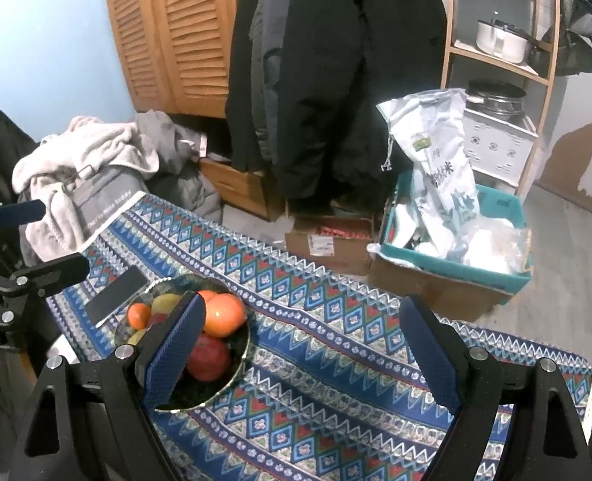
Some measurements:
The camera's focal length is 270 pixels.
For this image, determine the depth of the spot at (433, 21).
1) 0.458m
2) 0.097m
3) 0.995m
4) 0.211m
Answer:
1
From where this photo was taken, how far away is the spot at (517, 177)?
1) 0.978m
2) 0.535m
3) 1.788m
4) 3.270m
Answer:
2
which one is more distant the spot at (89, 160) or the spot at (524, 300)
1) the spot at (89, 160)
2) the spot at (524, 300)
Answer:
2
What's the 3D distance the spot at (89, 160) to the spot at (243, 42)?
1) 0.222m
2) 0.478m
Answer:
2
